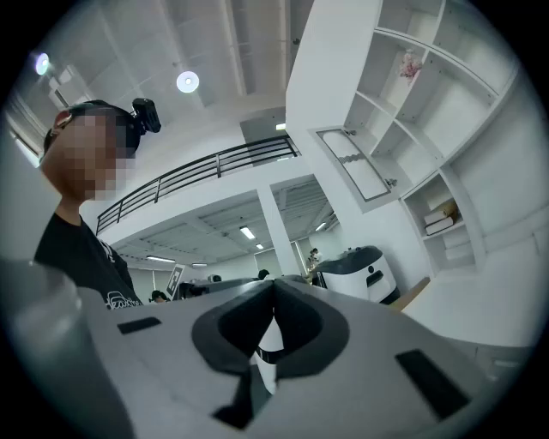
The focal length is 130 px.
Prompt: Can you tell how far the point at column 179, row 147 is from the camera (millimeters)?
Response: Maybe 2933 millimeters.

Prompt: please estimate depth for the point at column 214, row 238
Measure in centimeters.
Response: Depth: 387.7 centimeters.

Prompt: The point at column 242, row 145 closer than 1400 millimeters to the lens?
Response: no

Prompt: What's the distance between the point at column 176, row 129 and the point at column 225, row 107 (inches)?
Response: About 67.9 inches.

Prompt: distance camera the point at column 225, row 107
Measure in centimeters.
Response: The point at column 225, row 107 sits about 316.7 centimeters away.

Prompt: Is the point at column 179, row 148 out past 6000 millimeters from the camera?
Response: no

